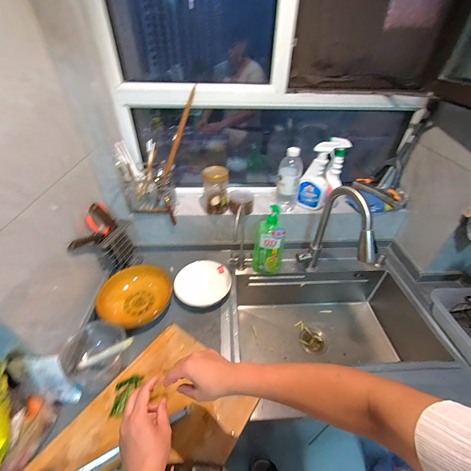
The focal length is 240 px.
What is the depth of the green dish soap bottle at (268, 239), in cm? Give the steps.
Edge pixels: (275, 204), (264, 274)
True size ≈ 26.1 cm
Size in pixels = √((275 − 264)² + (274 − 204)²) = 71 px
Distance from the camera = focal length × true size ÷ size in pixels = 240 × 26.1 ÷ 71 = 88.2 cm
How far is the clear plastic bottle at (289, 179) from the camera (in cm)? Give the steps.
Edge pixels: (294, 146), (283, 212)
True size ≈ 25.7 cm
Size in pixels = √((294 − 283)² + (212 − 146)²) = 67 px
Distance from the camera = focal length × true size ÷ size in pixels = 240 × 25.7 ÷ 67 = 92.1 cm
